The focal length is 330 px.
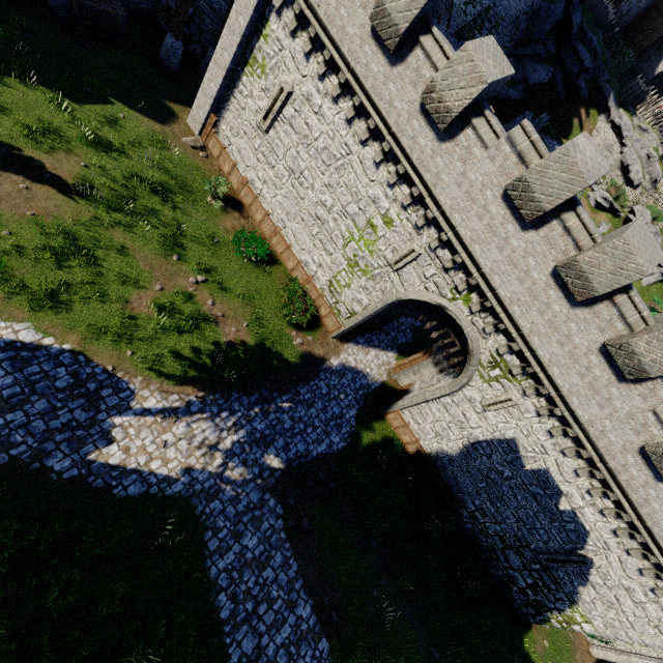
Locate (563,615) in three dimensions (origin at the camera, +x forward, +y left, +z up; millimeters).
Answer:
(16953, -11841, -14543)

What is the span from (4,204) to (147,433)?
8.74 meters

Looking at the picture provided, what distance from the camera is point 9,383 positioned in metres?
9.12

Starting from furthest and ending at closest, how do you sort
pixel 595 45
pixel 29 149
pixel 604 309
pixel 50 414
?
pixel 595 45 > pixel 29 149 > pixel 604 309 > pixel 50 414

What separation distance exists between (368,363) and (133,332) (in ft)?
38.8

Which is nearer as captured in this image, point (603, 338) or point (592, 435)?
point (603, 338)

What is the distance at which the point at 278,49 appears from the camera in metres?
13.6

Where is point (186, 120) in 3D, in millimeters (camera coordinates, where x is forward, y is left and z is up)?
(17188, 7493, 10930)

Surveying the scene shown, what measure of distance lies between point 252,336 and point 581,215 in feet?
41.3

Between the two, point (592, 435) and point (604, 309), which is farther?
point (592, 435)

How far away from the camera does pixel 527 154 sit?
1002 cm

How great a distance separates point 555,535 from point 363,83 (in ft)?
68.1

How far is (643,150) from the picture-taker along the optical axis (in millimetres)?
35219

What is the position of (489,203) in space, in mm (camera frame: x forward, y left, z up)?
(11125, -5302, 4294)

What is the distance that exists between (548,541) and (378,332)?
43.8ft

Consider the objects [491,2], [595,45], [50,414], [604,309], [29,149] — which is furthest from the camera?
[595,45]

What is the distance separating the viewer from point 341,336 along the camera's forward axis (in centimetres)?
1850

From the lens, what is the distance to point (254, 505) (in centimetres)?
1186

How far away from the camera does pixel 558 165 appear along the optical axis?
9.37 m

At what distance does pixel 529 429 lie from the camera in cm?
1402

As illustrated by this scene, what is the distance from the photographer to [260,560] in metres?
11.0

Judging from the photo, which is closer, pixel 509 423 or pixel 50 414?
pixel 50 414

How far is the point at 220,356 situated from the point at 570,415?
45.0 feet
